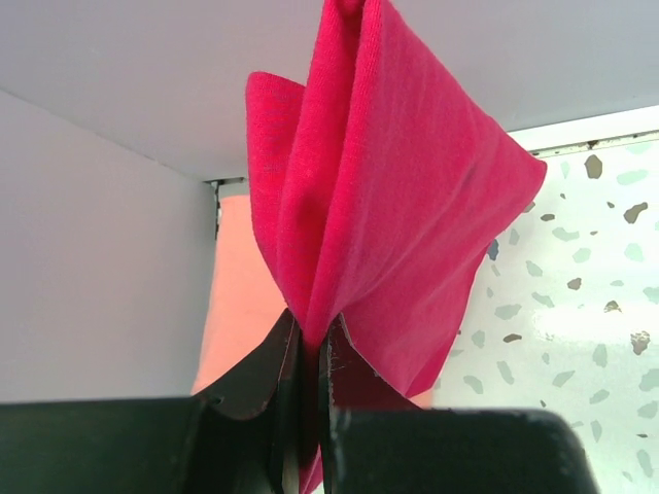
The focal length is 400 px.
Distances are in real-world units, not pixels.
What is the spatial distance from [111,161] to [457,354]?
37.3cm

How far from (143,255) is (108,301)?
0.198 ft

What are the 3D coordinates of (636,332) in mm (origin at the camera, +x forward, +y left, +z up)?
(295, -224, -61)

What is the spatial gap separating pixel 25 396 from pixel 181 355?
15.8 cm

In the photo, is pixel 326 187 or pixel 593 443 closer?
pixel 326 187

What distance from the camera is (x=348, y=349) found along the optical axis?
4.02 inches

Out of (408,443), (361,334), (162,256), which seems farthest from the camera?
(162,256)

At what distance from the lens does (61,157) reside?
345 millimetres

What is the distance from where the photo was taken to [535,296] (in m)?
0.326

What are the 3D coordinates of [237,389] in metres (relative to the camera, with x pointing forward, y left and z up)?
(0.076, 0.019, -0.026)

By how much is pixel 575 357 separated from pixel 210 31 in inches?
13.56

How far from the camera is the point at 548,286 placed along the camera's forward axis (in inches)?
12.72

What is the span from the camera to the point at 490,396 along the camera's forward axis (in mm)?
328

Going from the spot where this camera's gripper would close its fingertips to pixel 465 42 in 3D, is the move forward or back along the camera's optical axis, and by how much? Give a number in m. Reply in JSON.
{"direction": "forward", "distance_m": 0.096}

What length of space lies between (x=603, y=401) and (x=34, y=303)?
44.6 cm

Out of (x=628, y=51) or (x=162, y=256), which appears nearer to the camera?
(x=628, y=51)

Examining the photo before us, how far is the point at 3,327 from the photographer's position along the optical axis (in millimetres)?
295

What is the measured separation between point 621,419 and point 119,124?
474 mm

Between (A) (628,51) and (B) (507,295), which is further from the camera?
(B) (507,295)

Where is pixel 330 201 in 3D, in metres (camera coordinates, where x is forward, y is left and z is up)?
(0.108, 0.002, 0.013)

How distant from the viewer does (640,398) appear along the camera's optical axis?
28.8 centimetres

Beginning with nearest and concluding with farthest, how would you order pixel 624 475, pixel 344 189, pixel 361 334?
1. pixel 344 189
2. pixel 361 334
3. pixel 624 475

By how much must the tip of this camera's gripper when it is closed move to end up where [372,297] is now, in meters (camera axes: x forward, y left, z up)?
(0.001, -0.022, 0.007)

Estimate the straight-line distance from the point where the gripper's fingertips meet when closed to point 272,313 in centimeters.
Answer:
25.1

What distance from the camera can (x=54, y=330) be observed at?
1.072ft

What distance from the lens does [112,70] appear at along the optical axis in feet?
0.927

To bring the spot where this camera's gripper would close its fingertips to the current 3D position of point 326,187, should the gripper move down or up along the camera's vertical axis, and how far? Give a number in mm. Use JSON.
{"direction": "up", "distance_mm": 41}
